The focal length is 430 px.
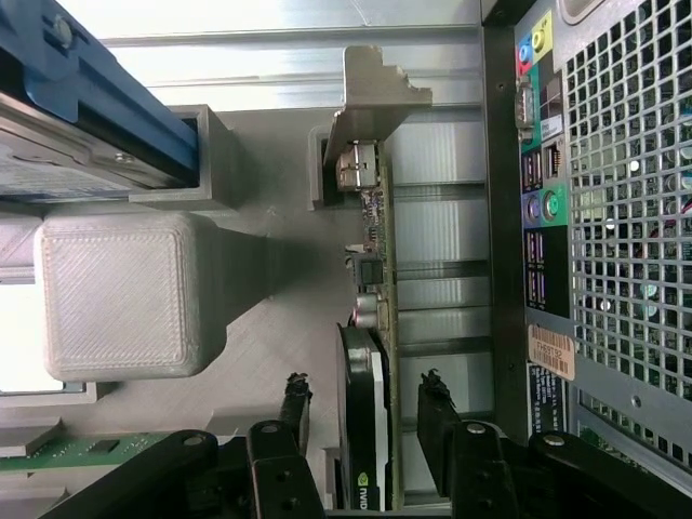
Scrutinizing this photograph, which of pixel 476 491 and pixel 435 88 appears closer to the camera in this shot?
pixel 476 491

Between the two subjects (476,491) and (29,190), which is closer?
(476,491)

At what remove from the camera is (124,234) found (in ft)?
0.229

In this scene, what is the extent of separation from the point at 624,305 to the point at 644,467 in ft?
0.182

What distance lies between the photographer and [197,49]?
0.212 meters

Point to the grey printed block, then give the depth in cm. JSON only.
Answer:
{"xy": [118, 291], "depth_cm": 7.0}

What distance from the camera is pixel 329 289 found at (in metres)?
0.214

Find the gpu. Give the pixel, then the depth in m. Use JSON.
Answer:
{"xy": [362, 434], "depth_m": 0.137}

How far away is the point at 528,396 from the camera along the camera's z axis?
0.671 ft

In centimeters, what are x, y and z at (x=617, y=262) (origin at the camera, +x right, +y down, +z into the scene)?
(8.9, -0.1, 13.7)

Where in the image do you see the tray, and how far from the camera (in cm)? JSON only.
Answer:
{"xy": [271, 358], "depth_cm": 21.4}

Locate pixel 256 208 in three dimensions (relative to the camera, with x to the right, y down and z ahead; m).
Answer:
(-0.044, -0.028, 0.211)

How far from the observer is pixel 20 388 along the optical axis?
0.639 ft

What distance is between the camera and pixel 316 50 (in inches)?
8.38

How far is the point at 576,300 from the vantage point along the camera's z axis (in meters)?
0.161

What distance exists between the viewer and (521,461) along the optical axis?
0.096m

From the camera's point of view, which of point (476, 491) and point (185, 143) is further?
point (185, 143)

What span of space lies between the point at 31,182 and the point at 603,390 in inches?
8.50

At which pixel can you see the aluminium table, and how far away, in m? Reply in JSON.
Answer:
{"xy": [271, 27], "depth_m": 0.212}

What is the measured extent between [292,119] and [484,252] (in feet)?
0.389

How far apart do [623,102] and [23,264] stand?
259 mm
